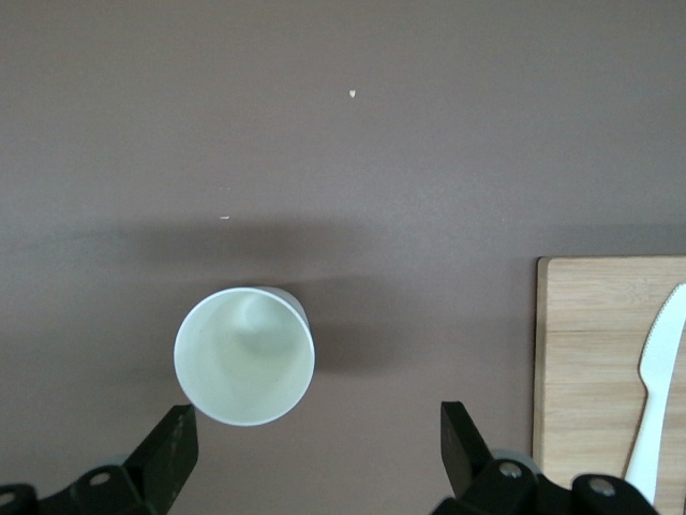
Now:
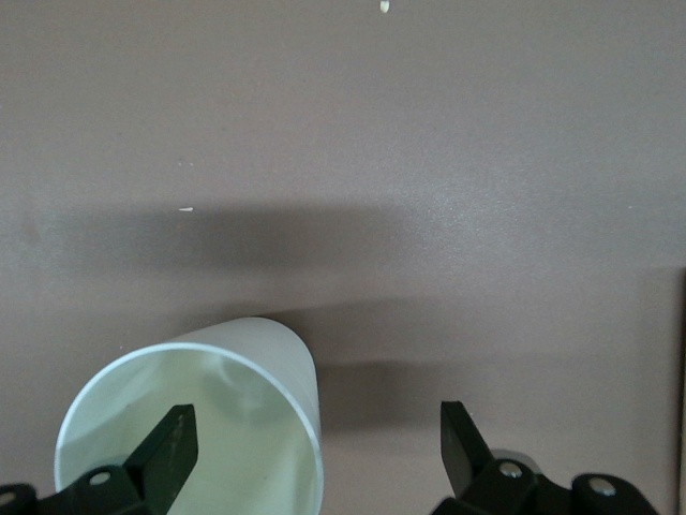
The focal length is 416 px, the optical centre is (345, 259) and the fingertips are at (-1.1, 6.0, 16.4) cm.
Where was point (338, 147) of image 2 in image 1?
[322, 180]
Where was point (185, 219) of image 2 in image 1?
[224, 224]
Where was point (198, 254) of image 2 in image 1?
[231, 247]
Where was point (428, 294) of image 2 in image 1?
[378, 273]
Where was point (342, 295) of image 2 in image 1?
[324, 273]
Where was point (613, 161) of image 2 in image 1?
[493, 191]
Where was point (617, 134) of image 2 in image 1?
[495, 175]
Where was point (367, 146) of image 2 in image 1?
[340, 179]
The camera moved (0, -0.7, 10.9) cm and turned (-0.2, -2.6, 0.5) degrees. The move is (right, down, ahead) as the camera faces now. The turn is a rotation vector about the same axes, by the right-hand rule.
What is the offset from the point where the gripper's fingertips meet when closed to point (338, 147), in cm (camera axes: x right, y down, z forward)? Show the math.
Same point in image 1: (322, 180)
Lens distortion: small
Without the rotation = (322, 180) rotated by (0.2, 2.6, -0.5) degrees = (340, 179)
Disparity in y = 179 − 147 = 32 px
Pixels from centre = 179 − 259 = -80 px
Depth = (focal length × move down − pixels from centre × move ahead) / disparity = (416 × (-0.7) − (-80) × 10.9) / 32 = (-291.2 − (-872)) / 32 = 580.8 / 32 = 18.1 cm
Right of the camera = (x − centre x) × depth / focal length = (338 − 345) × 18.1 / 416 = -0.3 cm
Down from the camera = (y − centre y) × depth / focal length = (147 − 259) × 18.1 / 416 = -4.9 cm
From the fingertips = (right, down, depth) − fingertips = (-0.3, -4.9, 18.1) − (-1.1, 6.0, 16.4) = (0.8, -10.9, 1.7) cm
Between the fingers? no
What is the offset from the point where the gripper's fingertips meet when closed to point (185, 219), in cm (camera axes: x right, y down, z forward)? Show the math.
Same point in image 1: (224, 224)
Lens distortion: small
Without the rotation = (224, 224) rotated by (0.2, 2.6, -0.5) degrees = (244, 224)
Disparity in x = 244 − 185 = 59 px
Pixels from centre = 244 − 345 = -101 px
Depth = (focal length × move right − pixels from centre × move ahead) / disparity = (416 × 0 − (-101) × 10.9) / 59 = (0 − (-1100.9)) / 59 = 1100.9 / 59 = 18.7 cm
Right of the camera = (x − centre x) × depth / focal length = (185 − 345) × 18.7 / 416 = -7.2 cm
Down from the camera = (y − centre y) × depth / focal length = (219 − 259) × 18.7 / 416 = -1.8 cm
From the fingertips = (right, down, depth) − fingertips = (-7.2, -1.8, 18.7) − (-1.1, 6.0, 16.4) = (-6.1, -7.8, 2.3) cm
Between the fingers? no
